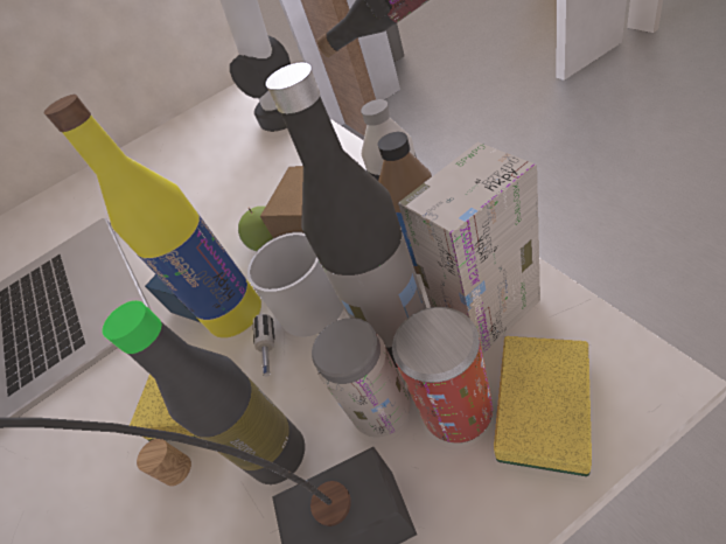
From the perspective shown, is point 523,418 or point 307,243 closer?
point 523,418

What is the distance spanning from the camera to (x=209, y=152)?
925 mm

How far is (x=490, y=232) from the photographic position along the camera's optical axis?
14.51 inches

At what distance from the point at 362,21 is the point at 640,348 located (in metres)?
0.532

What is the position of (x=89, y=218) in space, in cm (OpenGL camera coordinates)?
(-51.8, 10.0, -89.0)

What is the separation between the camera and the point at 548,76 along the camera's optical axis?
2.027 m

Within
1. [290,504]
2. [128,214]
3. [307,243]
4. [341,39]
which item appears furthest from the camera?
[341,39]

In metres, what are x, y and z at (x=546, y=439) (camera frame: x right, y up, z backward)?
(0.147, -0.134, -0.371)

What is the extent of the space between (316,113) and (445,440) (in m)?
0.294

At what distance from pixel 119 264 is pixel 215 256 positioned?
1.023 feet

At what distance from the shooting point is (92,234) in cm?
82.4

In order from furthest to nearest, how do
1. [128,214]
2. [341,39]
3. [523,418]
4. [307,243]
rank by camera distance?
1. [341,39]
2. [307,243]
3. [128,214]
4. [523,418]

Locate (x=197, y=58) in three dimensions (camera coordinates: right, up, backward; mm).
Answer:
(-369, 476, -1052)

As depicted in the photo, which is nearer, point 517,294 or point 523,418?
point 523,418

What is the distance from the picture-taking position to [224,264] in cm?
53.1

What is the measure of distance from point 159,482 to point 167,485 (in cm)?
1.3

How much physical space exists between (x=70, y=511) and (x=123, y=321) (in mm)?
326

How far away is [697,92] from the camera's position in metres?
1.680

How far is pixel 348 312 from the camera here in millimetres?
435

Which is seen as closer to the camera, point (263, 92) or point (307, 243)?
point (307, 243)

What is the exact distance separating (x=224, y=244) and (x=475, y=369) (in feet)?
1.590

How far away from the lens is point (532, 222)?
40.0 centimetres

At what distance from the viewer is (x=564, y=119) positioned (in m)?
1.801
